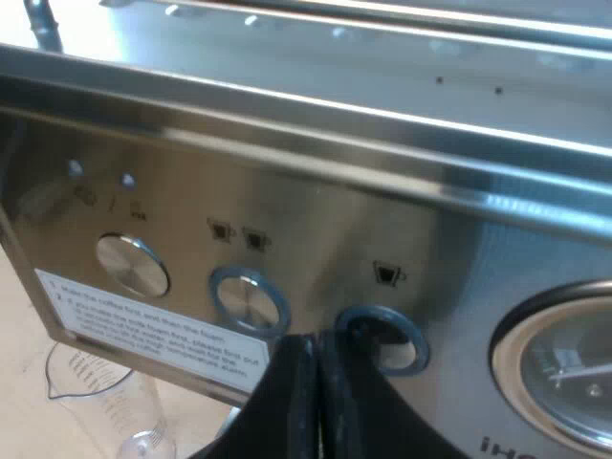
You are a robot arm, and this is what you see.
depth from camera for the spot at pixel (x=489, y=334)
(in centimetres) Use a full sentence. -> The spot at pixel (x=489, y=334) appears at a camera distance of 10.7 centimeters.
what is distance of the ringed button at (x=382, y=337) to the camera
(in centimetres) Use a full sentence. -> Looking through the camera, the ringed button at (x=382, y=337) is about 11.9 centimeters away.
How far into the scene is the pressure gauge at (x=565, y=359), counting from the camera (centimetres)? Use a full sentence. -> In this image, the depth of the pressure gauge at (x=565, y=359) is roughly 10.6 centimeters.
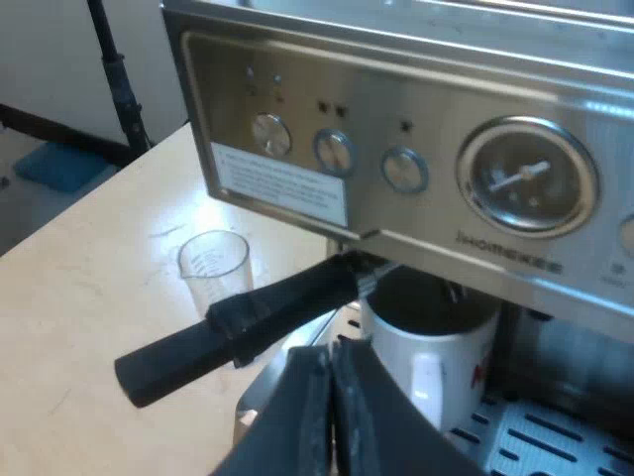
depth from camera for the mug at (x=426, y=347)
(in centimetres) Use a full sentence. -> The mug at (x=426, y=347) appears at a camera distance of 32.9 centimeters.
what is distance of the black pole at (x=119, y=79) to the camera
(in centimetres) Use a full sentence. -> Looking through the camera, the black pole at (x=119, y=79) is about 118.2 centimeters away.
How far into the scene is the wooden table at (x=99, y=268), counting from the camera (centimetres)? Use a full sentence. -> In this image, the depth of the wooden table at (x=99, y=268) is roughly 60.8 centimeters.
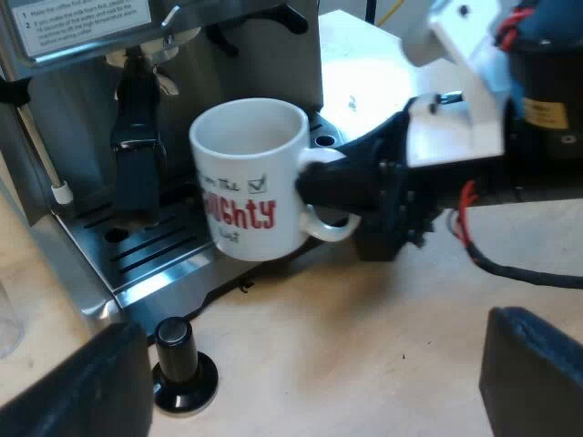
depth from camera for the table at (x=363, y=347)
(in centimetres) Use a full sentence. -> The table at (x=363, y=347) appears at a camera distance of 44.1 centimeters.
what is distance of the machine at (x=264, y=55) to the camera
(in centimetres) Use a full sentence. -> Looking through the camera, the machine at (x=264, y=55) is about 51.3 centimeters away.
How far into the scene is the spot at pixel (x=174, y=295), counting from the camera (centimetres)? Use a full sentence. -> In this image, the depth of the spot at pixel (x=174, y=295) is roughly 42.1 centimeters.
